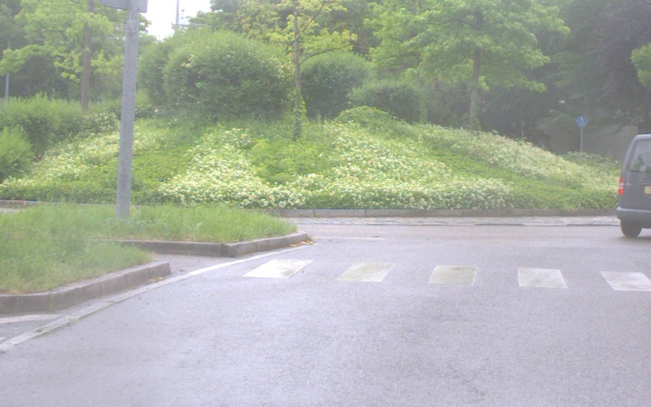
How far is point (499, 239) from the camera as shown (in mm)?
30363

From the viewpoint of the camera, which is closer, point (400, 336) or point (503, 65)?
point (400, 336)

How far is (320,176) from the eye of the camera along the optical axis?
122 feet

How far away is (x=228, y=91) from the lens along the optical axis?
41007 mm

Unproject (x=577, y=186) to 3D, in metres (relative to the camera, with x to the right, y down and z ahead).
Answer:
(5.46, -0.36, 39.38)

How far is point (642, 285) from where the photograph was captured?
21151 mm

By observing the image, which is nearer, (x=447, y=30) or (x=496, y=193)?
(x=496, y=193)

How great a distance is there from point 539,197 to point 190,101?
9381 mm

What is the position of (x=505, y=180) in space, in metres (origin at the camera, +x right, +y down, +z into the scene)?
(3.84, -0.49, 38.81)

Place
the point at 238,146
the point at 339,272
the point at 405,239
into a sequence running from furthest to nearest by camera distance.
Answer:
1. the point at 238,146
2. the point at 405,239
3. the point at 339,272

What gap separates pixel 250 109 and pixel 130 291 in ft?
84.9

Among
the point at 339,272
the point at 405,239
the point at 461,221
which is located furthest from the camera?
the point at 461,221

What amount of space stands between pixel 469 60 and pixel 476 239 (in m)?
13.7

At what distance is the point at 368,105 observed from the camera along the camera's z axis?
148ft

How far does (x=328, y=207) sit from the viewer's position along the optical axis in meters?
35.0

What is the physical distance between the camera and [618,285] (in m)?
21.1

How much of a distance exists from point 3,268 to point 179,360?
464cm

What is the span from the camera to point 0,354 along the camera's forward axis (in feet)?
42.9

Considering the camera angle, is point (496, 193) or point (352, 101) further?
point (352, 101)

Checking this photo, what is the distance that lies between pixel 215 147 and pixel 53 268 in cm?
2228

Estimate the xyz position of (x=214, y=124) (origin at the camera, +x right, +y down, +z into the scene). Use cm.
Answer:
(-250, -178, 4108)

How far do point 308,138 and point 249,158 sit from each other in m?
2.16

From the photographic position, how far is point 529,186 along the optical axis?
38583mm
